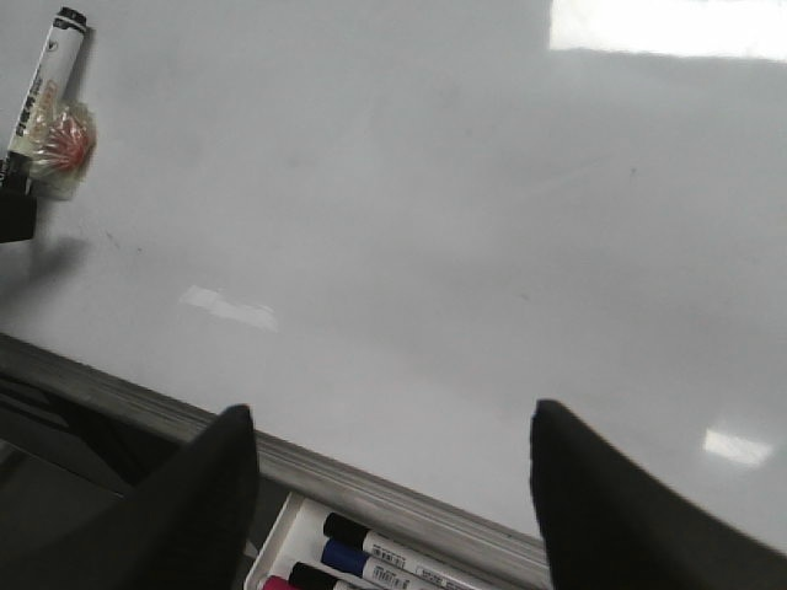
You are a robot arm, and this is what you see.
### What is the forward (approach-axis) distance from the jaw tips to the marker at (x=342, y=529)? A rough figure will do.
9 inches.

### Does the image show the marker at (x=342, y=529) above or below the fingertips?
Below.

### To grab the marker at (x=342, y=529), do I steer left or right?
Left.

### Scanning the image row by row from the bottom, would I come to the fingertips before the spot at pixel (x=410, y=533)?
No.

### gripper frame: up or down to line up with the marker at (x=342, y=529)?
Down.

